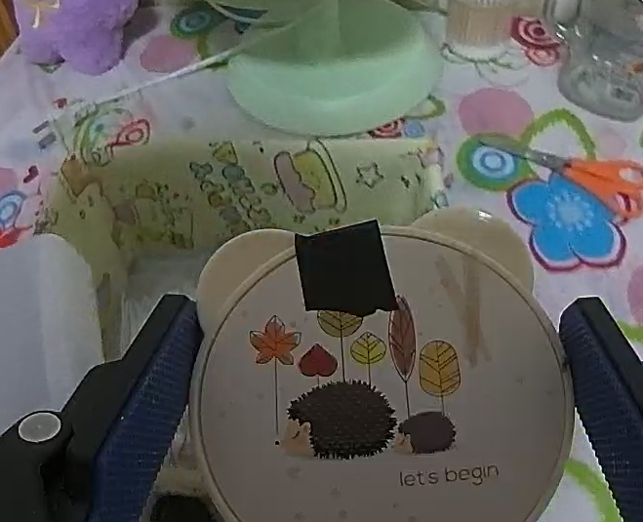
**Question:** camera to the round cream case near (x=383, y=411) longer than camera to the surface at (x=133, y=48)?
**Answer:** no

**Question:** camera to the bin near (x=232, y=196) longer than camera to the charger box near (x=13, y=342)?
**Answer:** yes

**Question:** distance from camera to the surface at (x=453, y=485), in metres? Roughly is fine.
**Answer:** I'd estimate 0.10 m.

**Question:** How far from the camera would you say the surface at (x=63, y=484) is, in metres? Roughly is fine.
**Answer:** I'd say 0.08 m.

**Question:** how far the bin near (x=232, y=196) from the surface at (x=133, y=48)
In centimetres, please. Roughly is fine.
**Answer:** Just about 29 cm.

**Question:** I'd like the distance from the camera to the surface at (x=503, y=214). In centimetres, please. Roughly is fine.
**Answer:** I'd estimate 38 cm.

